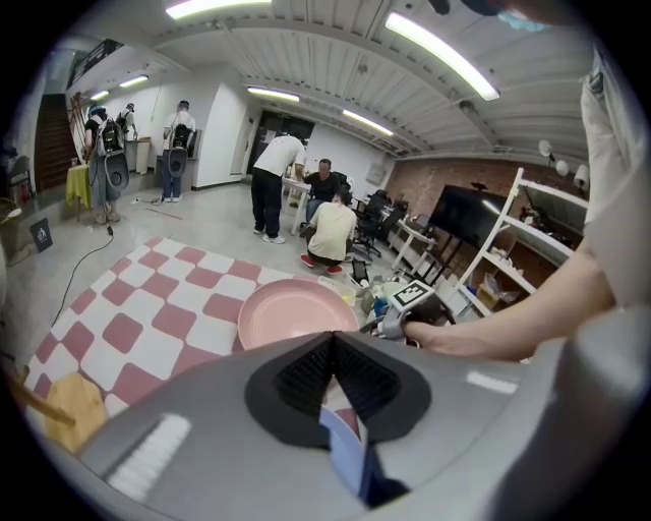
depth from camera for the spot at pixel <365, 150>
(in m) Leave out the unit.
4.350
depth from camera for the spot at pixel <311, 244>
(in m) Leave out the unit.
1.525
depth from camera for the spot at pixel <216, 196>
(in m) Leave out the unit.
2.676
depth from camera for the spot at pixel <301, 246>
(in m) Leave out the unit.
2.106
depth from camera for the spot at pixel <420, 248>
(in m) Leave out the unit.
2.786
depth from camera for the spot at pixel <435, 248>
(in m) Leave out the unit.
2.419
